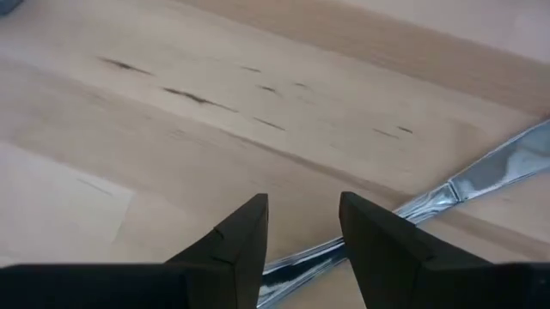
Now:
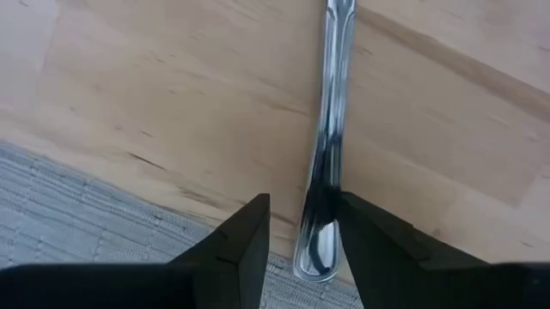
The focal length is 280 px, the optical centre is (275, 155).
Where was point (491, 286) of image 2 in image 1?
on the gripper
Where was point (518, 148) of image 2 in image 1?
hidden
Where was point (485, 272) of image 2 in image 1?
on the gripper
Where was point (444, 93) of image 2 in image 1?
hidden
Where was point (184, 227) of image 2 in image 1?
out of view
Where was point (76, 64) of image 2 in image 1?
[149, 240]
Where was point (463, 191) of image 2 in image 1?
out of view
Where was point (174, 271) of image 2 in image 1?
on the gripper
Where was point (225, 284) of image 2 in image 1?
on the gripper
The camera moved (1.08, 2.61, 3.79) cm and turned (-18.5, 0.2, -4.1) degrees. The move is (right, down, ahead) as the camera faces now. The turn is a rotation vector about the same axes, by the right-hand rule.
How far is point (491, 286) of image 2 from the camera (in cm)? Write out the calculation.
In image 1: it moves with the camera, so can't triangulate
Depth by eye ≈ 4.0 cm
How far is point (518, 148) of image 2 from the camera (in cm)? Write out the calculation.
In image 1: hidden, so can't triangulate
Depth by eye ≈ 10.3 cm
